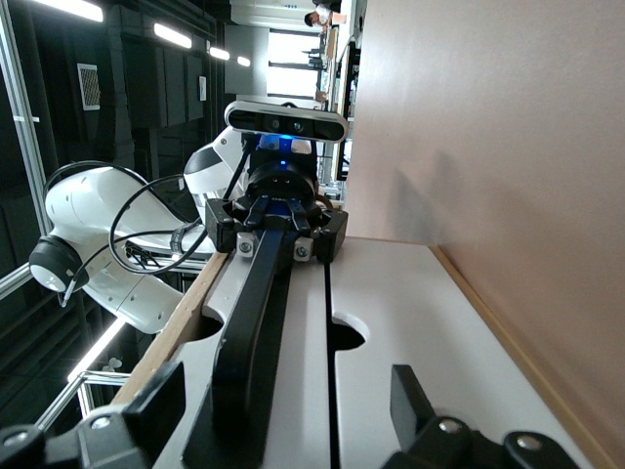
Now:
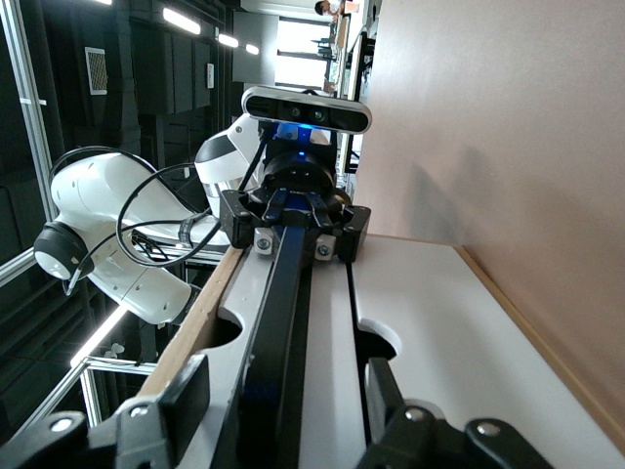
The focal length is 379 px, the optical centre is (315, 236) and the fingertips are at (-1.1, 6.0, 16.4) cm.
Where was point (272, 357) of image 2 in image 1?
[241, 340]
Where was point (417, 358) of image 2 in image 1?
[384, 346]
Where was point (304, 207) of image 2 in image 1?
[284, 213]
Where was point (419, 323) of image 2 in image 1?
[388, 315]
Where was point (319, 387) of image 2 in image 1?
[291, 372]
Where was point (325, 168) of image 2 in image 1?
[306, 176]
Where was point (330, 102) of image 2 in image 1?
[308, 113]
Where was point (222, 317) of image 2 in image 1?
[205, 314]
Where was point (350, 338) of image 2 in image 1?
[322, 330]
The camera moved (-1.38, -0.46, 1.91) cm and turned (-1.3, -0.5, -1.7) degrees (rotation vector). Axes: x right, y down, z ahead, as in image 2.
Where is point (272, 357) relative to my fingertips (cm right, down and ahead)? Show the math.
Match in image 1: (241, 340)
Lens distortion: small
With the camera's turn undone = (241, 340) rotated by (1.3, 0.5, 1.7) degrees = (242, 328)
Parallax in x = 242 - 272 = -30 px
Pixels from centre = 242 - 315 = -73 px
Depth = (focal length * move right - pixels from centre * move ahead) / parallax = (379 * (-1.38) - (-73) * 1.91) / (-30) = (-523.02 - (-139.43)) / (-30) = -383.59 / (-30) = 12.8 cm
Right of the camera = (x - centre x) * depth / focal length = (272 - 315) * 12.8 / 379 = -1.5 cm
Down from the camera = (y - centre y) * depth / focal length = (357 - 236) * 12.8 / 379 = 4.1 cm
From the fingertips = (right, down, depth) - fingertips = (-1.5, 4.1, 12.8) - (-1.1, 6.0, 16.4) = (-0.4, -1.9, -3.6) cm
Between the fingers? no
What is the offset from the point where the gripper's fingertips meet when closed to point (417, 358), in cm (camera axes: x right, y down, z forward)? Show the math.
Match in image 1: (384, 346)
Lens distortion: small
With the camera's turn undone = (384, 346) rotated by (1.3, 0.5, 1.7) degrees = (384, 339)
Parallax in x = 384 - 417 = -33 px
Pixels from centre = 384 - 315 = 69 px
Depth = (focal length * move right - pixels from centre * move ahead) / parallax = (379 * (-1.38) - 69 * 1.91) / (-33) = (-523.02 - 131.79) / (-33) = -654.81 / (-33) = 19.8 cm
Right of the camera = (x - centre x) * depth / focal length = (417 - 315) * 19.8 / 379 = 5.3 cm
Down from the camera = (y - centre y) * depth / focal length = (358 - 236) * 19.8 / 379 = 6.4 cm
From the fingertips = (right, down, depth) - fingertips = (5.3, 6.4, 19.8) - (-1.1, 6.0, 16.4) = (6.4, 0.4, 3.4) cm
Between the fingers? no
